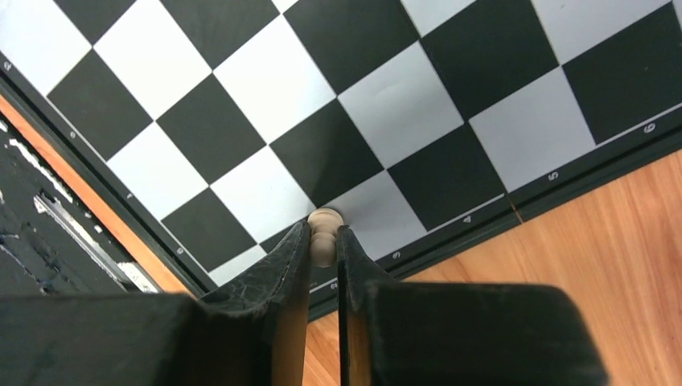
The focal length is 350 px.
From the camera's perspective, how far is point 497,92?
0.127m

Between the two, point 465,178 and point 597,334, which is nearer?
point 465,178

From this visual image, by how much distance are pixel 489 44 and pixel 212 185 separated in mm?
126

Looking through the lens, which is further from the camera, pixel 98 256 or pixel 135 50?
pixel 98 256

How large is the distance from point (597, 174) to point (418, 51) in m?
0.085

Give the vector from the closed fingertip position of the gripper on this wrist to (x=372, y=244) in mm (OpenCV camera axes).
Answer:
(22, 7, 10)

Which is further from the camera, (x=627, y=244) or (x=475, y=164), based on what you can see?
(x=627, y=244)

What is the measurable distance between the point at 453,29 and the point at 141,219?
0.162 m

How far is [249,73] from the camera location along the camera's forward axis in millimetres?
135

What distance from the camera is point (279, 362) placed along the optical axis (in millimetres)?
59

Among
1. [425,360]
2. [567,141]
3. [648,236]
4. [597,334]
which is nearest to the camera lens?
[425,360]

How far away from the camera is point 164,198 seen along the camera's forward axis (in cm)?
16.2

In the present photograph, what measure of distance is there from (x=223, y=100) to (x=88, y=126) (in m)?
0.066

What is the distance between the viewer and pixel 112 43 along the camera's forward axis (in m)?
0.136

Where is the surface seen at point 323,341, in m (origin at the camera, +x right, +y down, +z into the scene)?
(-0.002, 0.022, 0.050)

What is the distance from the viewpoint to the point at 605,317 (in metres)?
0.184

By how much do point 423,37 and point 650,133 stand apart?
9.2cm

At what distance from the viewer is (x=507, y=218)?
0.146 m

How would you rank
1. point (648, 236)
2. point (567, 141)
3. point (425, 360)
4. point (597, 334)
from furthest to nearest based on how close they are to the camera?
point (597, 334)
point (648, 236)
point (567, 141)
point (425, 360)

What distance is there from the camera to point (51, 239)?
0.678ft

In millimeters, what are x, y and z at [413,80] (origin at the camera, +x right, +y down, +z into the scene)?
(28, -42, 129)

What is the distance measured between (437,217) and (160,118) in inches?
4.97

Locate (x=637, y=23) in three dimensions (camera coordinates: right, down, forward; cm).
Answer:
(10.0, -5.6, 11.4)

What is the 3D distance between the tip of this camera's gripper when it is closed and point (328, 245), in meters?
0.034

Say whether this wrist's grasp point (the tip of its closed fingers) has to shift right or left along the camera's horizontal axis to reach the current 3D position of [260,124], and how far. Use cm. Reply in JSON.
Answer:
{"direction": "left", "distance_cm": 2.6}

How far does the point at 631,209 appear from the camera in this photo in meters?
0.160

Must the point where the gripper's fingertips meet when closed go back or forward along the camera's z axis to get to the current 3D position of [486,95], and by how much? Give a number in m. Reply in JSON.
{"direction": "back", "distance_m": 0.021}
